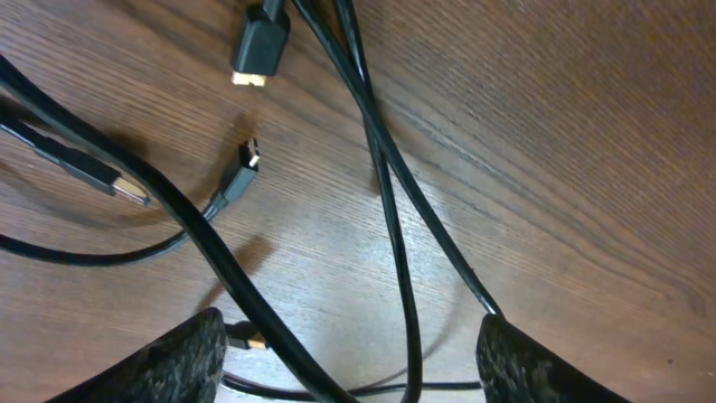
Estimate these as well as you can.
Query: From the camera, how far is point (582, 331)?
Result: 29.5 centimeters
Query: I want to know how far point (161, 149) is from the camera.
Result: 14.8 centimeters
Query: Which one is more distant from the lens: point (289, 156) or point (690, 274)?
Result: point (690, 274)
Query: Of point (429, 24) and point (350, 337), which has the smaller depth?
Result: point (429, 24)
Query: What's the straight distance from point (429, 24) over to point (459, 50)?
Result: 1.7 centimeters
Query: i need the depth for point (459, 50)
Result: 14.1 centimeters
